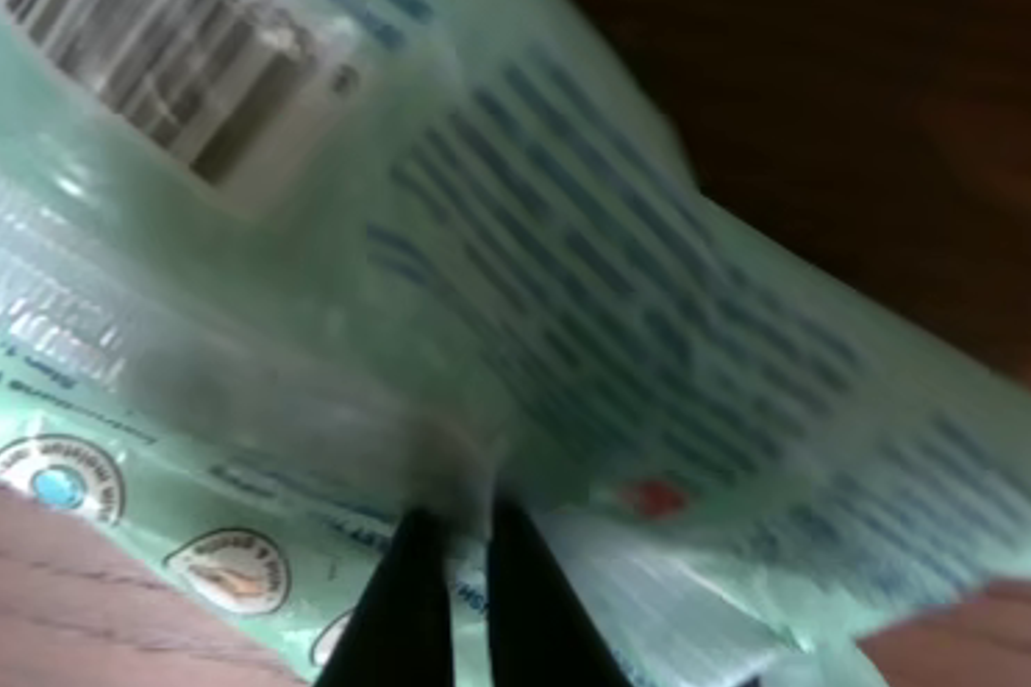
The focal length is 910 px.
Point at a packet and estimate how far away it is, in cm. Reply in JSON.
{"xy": [248, 151], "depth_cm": 8.5}
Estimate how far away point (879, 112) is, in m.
0.10
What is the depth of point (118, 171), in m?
0.08
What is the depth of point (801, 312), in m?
0.10
